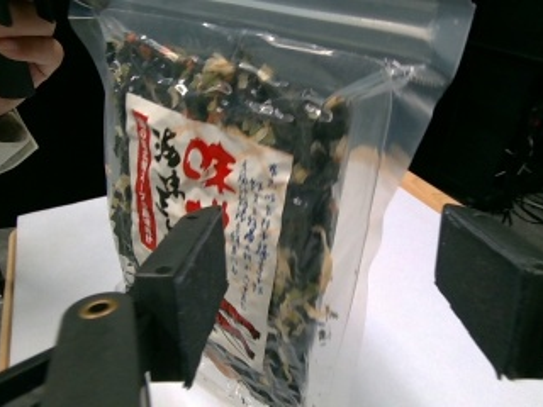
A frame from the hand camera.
- Estimate how far from the lens the spot at pixel [195, 351] is. (Unit: millimeters)
- 75 millimeters
- What distance is there between the spot at pixel [540, 195] and the spot at pixel [419, 331]? (Unit: millimeters)
- 1847 millimeters
- The spot at pixel [419, 331] further away than the spot at pixel [540, 85]?
- No
- is the camera less than 200 millimeters away from the spot at pixel [14, 294]
- No
- Next, the distance between the spot at pixel [540, 85] and the spot at pixel [195, 351]. (Unit: millimeters)
- 1946 millimeters
